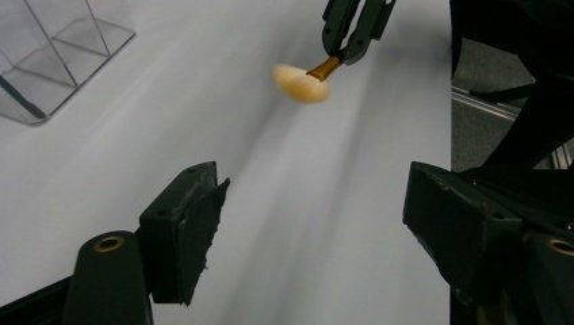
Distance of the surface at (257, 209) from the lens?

~20.3 cm

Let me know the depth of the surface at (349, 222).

~20.8 cm

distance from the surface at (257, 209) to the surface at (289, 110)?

~9.5 cm

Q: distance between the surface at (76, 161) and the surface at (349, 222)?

~19.5 cm

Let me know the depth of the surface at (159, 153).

~21.4 cm

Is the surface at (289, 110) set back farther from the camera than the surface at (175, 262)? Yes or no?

yes

